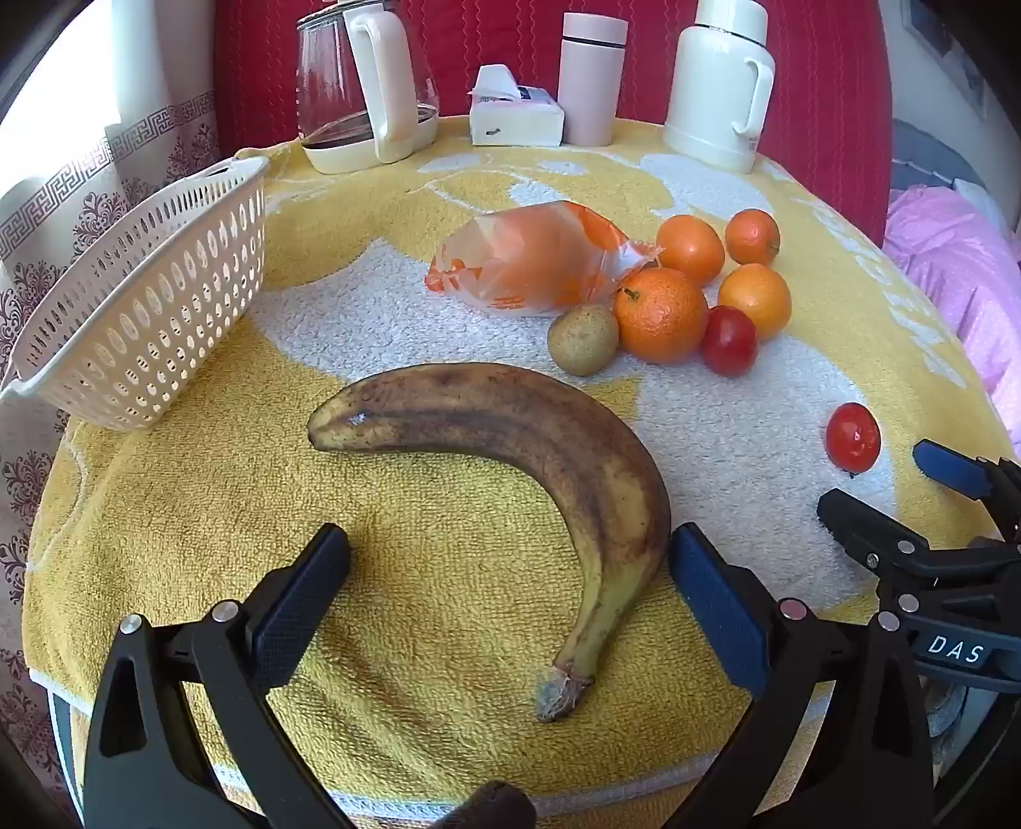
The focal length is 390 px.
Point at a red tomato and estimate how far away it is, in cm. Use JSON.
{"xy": [729, 338], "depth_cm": 13.8}
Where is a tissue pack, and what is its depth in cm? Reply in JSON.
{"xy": [516, 114], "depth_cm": 30.4}
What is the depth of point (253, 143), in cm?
56.4
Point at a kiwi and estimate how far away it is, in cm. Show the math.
Pixel: (582, 338)
Opposite edges: (579, 305), (587, 376)
Span in the image = sqrt((587 - 579)**2 + (376 - 305)**2) = 71 px
True span ~ 2.7 cm
Distance from the camera = focal length * true span / span in the image = 390 * 2.7 / 71 = 14.8 cm
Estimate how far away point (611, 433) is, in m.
0.109
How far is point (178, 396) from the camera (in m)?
0.144
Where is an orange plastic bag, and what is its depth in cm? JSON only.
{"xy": [536, 255], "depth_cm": 12.9}
